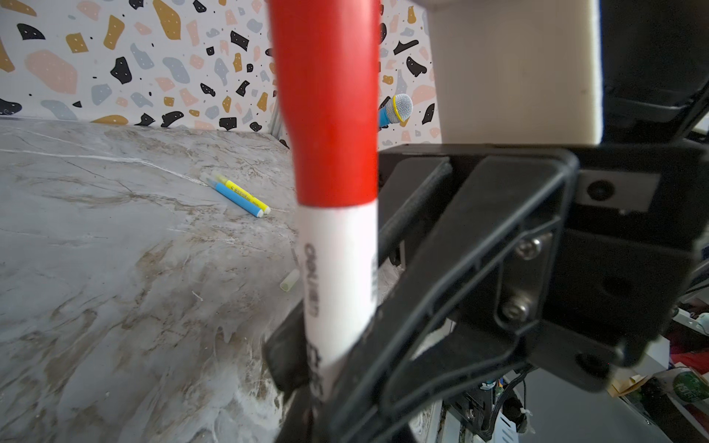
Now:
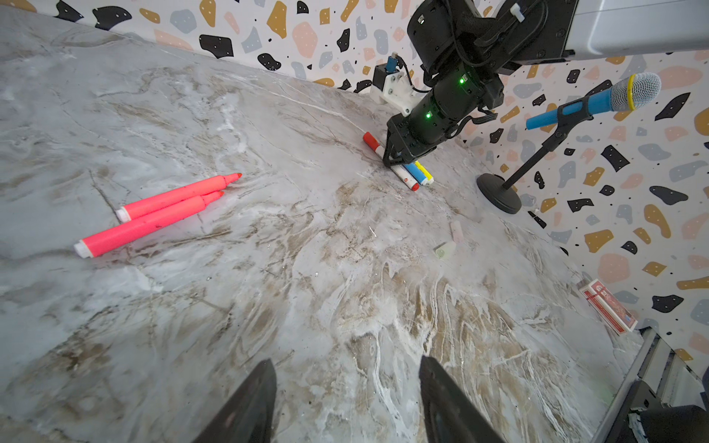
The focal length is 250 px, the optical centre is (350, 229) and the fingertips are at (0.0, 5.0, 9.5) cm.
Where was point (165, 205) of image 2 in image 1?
out of view
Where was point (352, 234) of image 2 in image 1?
[167, 311]
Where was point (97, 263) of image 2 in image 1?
out of view
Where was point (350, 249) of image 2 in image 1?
[164, 332]
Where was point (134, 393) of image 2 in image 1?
out of view
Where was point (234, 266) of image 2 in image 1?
out of view
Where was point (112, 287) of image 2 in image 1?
out of view
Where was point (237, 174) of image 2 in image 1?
out of view
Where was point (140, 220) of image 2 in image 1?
out of view
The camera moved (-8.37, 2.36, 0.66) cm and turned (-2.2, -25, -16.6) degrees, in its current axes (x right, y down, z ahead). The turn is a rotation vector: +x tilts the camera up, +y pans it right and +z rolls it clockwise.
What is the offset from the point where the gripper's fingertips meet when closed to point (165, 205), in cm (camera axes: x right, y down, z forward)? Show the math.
In image 1: out of view, so can't triangulate
Depth ≈ 23.9 cm
Right of the camera = (x - centre x) × depth / focal length = (165 - 350) × 23.9 / 250 = -17.7 cm
Down from the camera = (y - centre y) × depth / focal length = (205 - 229) × 23.9 / 250 = -2.3 cm
Offset = (right, down, depth) - fingertips = (-17.7, -2.3, 23.9) - (0.0, 5.0, 9.5) = (-17.7, -7.3, 14.4) cm
Is that point where the fingertips would close? no
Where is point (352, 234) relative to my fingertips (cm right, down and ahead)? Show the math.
In image 1: (167, 311)
Lens distortion: small
With the camera's turn undone = (167, 311) rotated by (2.2, 25, 16.6) degrees = (290, 255)
Disparity in x = 290 - 352 = -62 px
Pixels from centre = 290 - 350 = -60 px
Depth = (focal length × move right - pixels from centre × move ahead) / disparity = (250 × (-8.37) - (-60) × 0.66) / (-62) = (-2092.5 - (-39.6)) / (-62) = -2052.9 / (-62) = 33.1 cm
Right of the camera = (x - centre x) × depth / focal length = (352 - 350) × 33.1 / 250 = 0.3 cm
Down from the camera = (y - centre y) × depth / focal length = (234 - 229) × 33.1 / 250 = 0.7 cm
Offset = (right, down, depth) - fingertips = (0.3, 0.7, 33.1) - (0.0, 5.0, 9.5) = (0.3, -4.3, 23.6) cm
Is that point where the fingertips would close? no
